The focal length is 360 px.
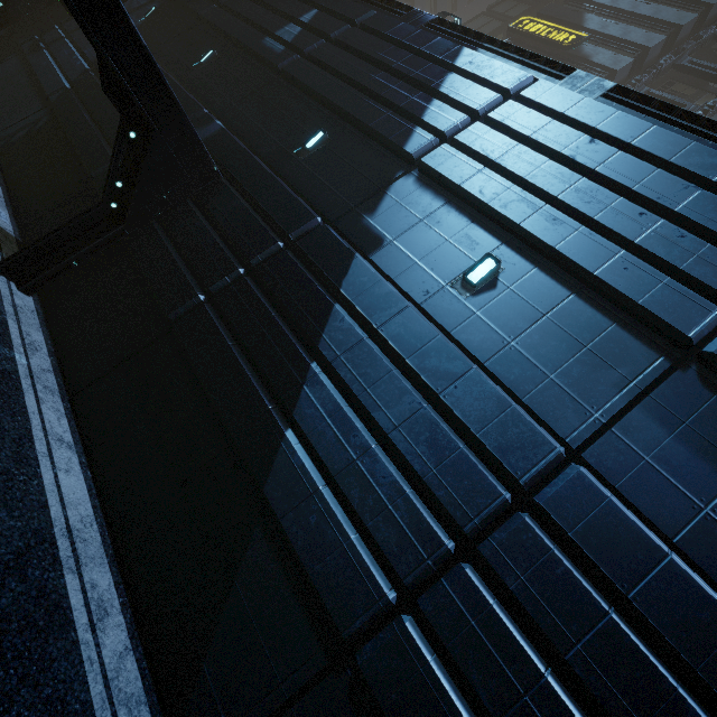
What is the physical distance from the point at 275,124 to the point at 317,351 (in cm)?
708

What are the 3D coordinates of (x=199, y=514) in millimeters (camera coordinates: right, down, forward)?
(-2342, 2309, 5297)

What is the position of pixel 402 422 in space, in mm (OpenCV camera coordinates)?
(636, 926, 5152)

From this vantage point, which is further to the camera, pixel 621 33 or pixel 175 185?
pixel 621 33

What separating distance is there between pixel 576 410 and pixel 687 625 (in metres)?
2.45

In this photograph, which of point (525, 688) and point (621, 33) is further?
point (621, 33)

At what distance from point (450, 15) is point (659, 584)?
2152 cm

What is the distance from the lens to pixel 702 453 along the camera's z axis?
179 inches

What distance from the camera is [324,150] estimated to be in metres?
8.57

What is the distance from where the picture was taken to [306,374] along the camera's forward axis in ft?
18.9

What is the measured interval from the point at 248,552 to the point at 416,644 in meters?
2.42

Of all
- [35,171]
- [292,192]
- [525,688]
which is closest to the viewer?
[525,688]

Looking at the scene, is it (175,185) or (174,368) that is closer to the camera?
(174,368)

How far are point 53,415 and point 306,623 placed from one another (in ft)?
17.4

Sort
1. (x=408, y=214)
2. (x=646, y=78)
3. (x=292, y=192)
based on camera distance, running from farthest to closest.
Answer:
1. (x=646, y=78)
2. (x=292, y=192)
3. (x=408, y=214)

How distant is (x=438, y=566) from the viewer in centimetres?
438

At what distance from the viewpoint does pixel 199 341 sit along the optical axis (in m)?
6.44

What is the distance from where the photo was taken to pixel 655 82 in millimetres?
25500

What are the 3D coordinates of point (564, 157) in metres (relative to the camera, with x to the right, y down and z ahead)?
(3.95, -3.87, 6.89)

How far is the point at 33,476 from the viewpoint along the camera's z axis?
16.1ft

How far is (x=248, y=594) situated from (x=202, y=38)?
54.9 feet

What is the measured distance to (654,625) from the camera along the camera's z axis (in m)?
3.75

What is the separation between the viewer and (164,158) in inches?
293
